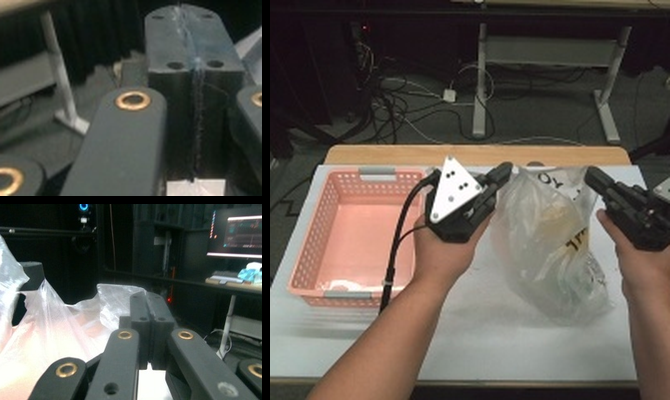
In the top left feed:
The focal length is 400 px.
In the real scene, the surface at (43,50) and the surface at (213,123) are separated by 71.3 inches, point to point.
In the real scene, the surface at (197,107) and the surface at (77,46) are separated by 80.1 inches, point to point.
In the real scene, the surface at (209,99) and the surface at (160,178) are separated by 1.3 inches, point to point.
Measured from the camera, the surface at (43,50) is 72.3 inches away.
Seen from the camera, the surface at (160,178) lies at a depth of 2.4 inches.
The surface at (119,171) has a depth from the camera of 2.4 inches.
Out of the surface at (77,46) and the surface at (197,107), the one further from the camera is the surface at (77,46).
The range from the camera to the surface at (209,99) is 3.5 inches.
